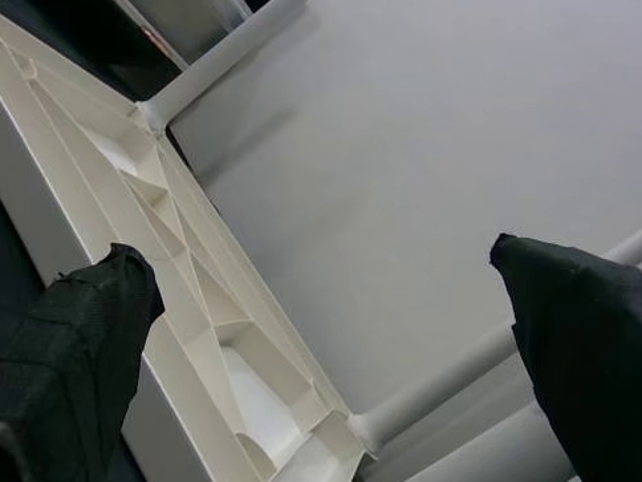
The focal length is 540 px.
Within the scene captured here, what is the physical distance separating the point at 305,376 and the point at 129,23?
520mm

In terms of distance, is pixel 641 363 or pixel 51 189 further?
pixel 51 189

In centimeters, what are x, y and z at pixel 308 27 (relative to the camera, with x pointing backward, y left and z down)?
(-85.6, 1.9, -34.9)

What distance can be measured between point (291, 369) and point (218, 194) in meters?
0.351

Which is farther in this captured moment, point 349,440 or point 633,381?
point 349,440

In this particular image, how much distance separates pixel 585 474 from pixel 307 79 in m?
0.803

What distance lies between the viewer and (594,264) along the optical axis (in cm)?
8.1

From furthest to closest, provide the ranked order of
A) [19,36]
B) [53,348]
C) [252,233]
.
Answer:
[252,233], [19,36], [53,348]

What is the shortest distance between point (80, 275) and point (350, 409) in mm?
599

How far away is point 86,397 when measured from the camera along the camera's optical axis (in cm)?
7.1

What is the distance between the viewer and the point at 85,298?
0.075 m

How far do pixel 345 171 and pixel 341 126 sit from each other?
0.074 m

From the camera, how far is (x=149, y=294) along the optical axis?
0.332 ft

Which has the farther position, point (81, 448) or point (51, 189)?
point (51, 189)

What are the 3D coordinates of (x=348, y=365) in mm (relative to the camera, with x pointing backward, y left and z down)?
(-668, -34, 152)

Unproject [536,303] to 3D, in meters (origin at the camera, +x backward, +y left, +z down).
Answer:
(-0.093, -0.036, 0.010)

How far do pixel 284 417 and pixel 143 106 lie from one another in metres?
0.410

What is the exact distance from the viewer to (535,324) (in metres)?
0.094

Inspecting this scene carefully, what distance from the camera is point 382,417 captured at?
0.602 meters

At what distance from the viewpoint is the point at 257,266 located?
29.78 inches

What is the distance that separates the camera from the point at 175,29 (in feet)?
2.507

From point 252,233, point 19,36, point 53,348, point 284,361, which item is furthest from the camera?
point 252,233

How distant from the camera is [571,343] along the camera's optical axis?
0.274ft
